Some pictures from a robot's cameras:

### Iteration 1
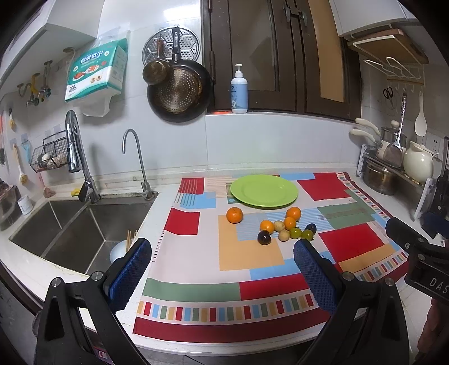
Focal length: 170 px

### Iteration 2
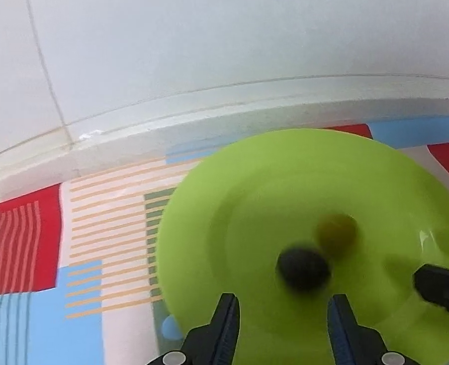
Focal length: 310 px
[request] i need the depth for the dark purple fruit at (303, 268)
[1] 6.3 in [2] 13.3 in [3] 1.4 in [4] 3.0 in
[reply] [1]
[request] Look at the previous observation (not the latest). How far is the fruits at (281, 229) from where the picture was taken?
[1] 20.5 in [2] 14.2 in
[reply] [2]
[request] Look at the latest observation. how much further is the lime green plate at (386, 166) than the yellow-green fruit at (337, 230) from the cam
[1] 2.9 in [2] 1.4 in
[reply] [2]
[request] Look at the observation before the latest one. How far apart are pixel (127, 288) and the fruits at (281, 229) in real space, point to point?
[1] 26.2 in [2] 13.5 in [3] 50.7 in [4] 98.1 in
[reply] [2]
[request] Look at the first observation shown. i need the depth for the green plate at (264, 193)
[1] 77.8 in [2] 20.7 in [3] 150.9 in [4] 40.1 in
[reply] [2]
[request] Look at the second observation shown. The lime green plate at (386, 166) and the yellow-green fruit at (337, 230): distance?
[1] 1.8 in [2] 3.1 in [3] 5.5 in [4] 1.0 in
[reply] [2]
